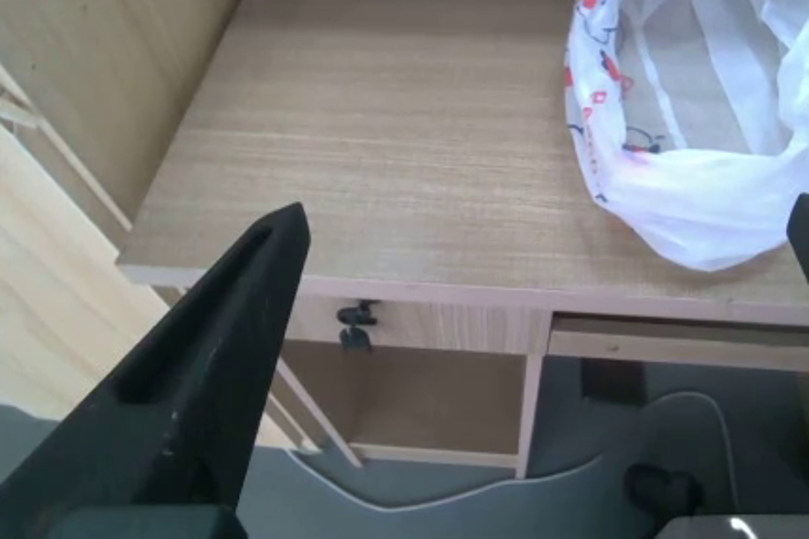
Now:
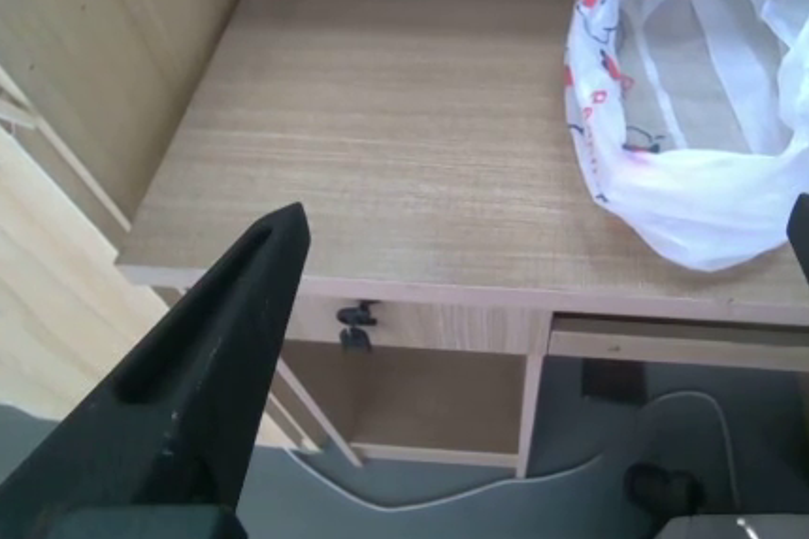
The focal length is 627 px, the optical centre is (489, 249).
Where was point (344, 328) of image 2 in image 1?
[344, 328]
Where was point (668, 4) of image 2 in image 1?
[668, 5]
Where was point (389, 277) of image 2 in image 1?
[389, 277]
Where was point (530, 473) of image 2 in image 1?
[530, 474]
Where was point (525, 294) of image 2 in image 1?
[524, 294]
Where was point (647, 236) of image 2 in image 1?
[647, 236]
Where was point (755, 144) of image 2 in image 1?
[754, 144]
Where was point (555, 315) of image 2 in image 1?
[555, 315]
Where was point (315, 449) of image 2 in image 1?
[315, 449]
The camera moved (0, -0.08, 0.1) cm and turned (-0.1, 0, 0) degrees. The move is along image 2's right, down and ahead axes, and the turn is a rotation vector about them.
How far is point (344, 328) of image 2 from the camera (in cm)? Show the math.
Match in image 1: (344, 328)
Lens distortion: small
With the camera's turn undone = (344, 328) rotated by (0.1, 0, 0) degrees = (344, 327)
Disparity in y = 327 - 328 = -1 px, too small to triangulate
Depth ≈ 49.8 cm
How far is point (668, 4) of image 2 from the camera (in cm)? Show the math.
Match in image 1: (668, 5)
Lens distortion: small
With the camera's turn undone = (668, 5) rotated by (0.1, 0, 0) degrees = (668, 4)
Disparity in x = 668 - 668 = 0 px, too small to triangulate
Depth ≈ 59.6 cm
